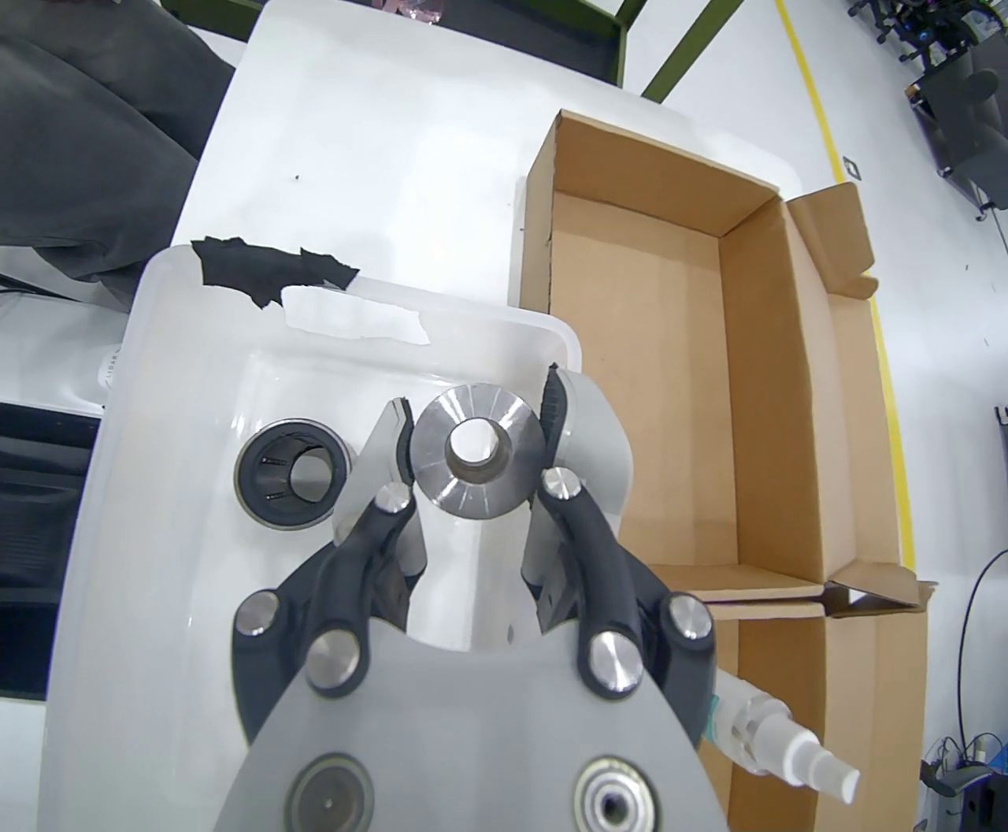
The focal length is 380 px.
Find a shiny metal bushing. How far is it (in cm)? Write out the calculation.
Location: (509, 427)
Opposite edges: (454, 515), (500, 387)
Size in the image = √((500 - 454)² + (515 - 387)²) = 136 px
True size ≈ 4.0 cm
Distance = focal length × true size / size in the image = 380 × 4.0 / 136 = 11.2 cm
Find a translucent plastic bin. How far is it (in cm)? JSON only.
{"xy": [158, 394], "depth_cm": 16.5}
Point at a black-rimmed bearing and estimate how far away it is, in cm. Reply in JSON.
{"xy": [290, 473], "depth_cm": 18.1}
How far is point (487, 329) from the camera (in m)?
0.199
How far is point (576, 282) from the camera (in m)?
0.313
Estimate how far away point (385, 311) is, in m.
0.189
